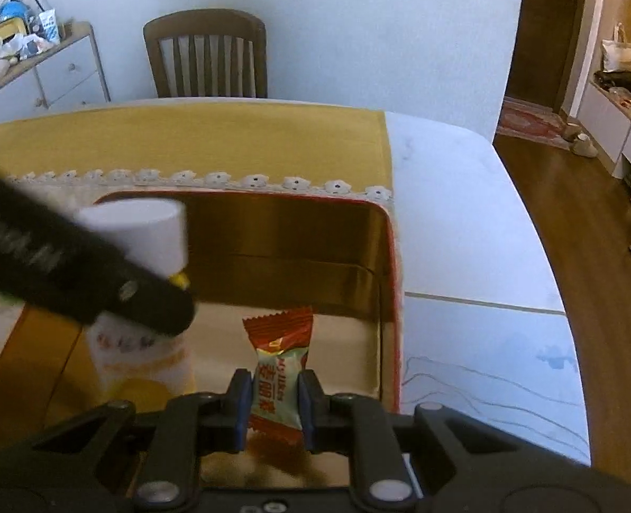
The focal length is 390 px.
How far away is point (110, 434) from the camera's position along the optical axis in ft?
0.218

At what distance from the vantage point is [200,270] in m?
0.261

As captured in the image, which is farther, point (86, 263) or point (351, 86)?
point (351, 86)

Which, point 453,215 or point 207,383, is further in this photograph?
point 453,215

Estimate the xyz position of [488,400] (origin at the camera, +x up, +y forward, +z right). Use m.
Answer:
(-0.082, 0.205, 0.104)

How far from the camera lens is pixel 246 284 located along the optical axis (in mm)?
256

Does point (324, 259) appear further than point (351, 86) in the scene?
No

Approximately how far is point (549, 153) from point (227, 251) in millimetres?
2354

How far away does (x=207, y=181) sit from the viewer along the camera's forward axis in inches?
13.40

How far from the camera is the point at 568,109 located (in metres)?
2.254

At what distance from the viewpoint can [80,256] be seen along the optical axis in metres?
0.070

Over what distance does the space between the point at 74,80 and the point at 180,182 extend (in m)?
0.982

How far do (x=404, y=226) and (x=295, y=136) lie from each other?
163mm

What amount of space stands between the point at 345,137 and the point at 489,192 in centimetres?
15.7

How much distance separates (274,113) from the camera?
1.431 feet

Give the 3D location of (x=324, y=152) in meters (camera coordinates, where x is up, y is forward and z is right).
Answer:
(0.102, 0.377, 0.010)

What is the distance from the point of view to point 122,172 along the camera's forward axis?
0.356 metres

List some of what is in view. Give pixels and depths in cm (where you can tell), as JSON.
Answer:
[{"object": "bottle", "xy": [142, 232]}, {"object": "wooden chair", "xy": [206, 57], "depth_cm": 102.7}]
